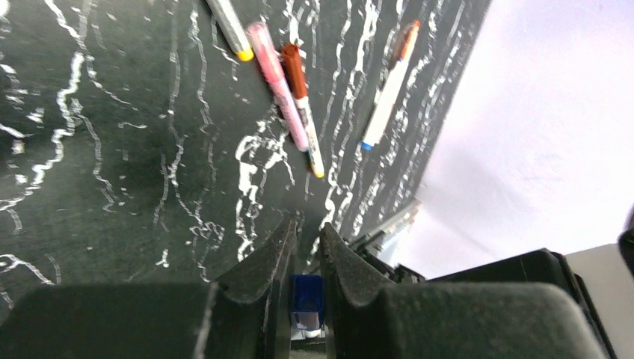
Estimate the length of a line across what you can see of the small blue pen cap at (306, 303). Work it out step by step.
Real span ≈ 1.9 cm
Edges: (306, 329), (308, 275)
Apparent span = √((308 - 306)² + (329 - 275)²) = 54 px
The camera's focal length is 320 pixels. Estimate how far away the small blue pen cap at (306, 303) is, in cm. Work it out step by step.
Depth = focal length · real span / apparent span = 320 · 1.9 / 54 = 11.3 cm
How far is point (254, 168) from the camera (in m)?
0.26
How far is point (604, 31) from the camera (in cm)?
51.7
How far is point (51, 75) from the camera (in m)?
0.13
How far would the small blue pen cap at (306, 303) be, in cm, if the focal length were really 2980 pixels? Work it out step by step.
Depth = focal length · real span / apparent span = 2980 · 1.9 / 54 = 104.9 cm
